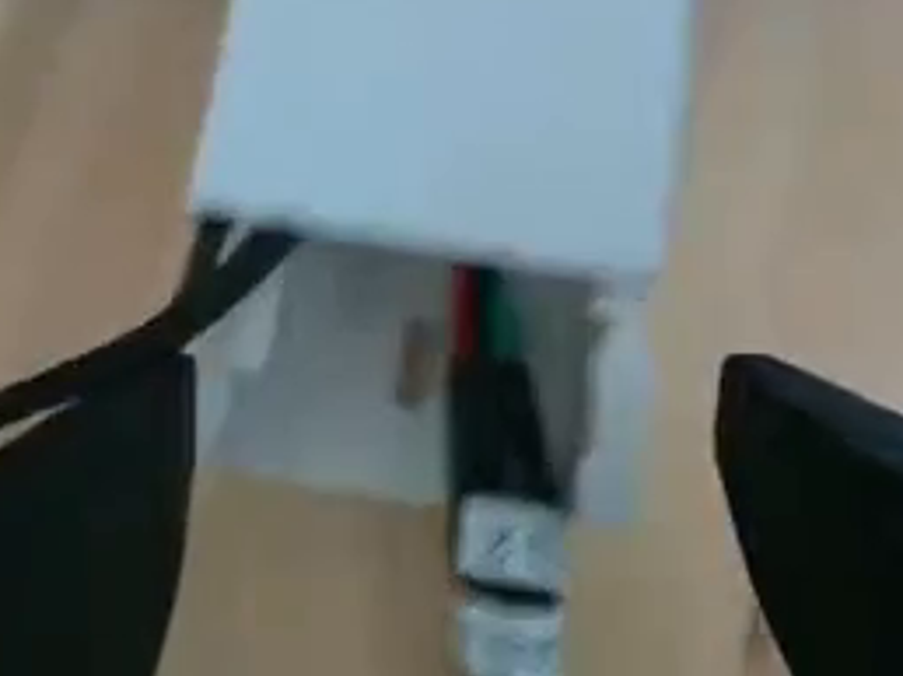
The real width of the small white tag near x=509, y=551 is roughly 14 millimeters.
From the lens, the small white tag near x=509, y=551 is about 155 millimeters away.
